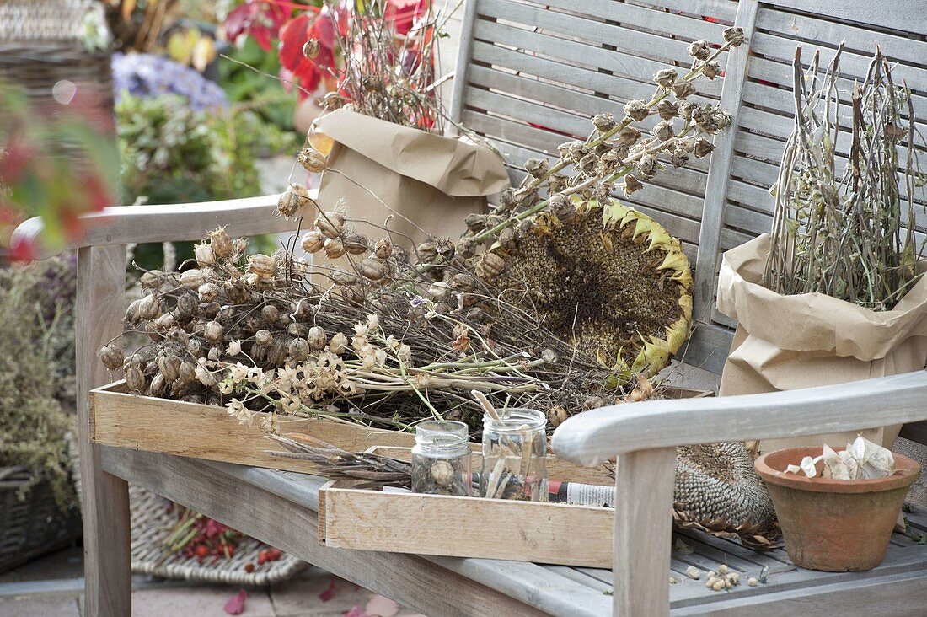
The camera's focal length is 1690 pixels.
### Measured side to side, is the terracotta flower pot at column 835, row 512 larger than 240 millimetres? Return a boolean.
False

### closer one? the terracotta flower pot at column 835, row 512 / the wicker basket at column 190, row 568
The terracotta flower pot

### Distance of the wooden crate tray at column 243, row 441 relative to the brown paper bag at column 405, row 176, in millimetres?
499 millimetres

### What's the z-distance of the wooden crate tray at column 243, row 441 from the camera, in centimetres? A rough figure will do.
194 centimetres

